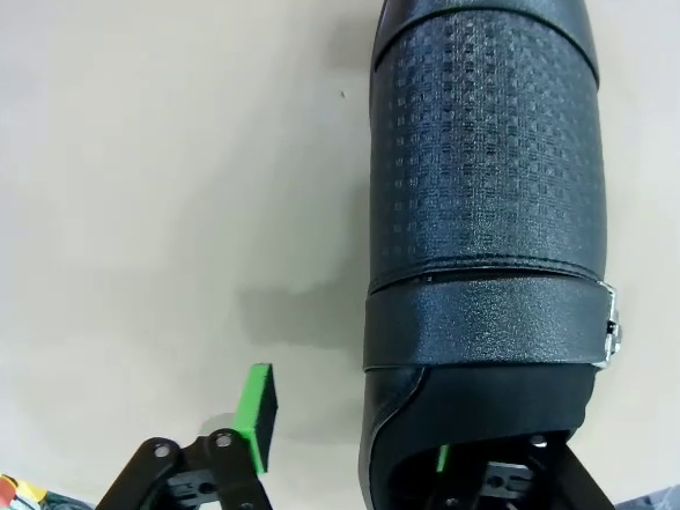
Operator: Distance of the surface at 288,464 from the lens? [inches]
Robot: 9.2 inches
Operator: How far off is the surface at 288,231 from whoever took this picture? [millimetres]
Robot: 177 millimetres
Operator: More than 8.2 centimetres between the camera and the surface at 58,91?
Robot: yes
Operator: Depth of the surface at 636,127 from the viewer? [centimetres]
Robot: 15.5 centimetres
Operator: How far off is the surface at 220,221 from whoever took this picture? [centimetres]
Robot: 17.5 centimetres
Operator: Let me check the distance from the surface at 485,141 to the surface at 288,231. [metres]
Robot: 0.098 metres
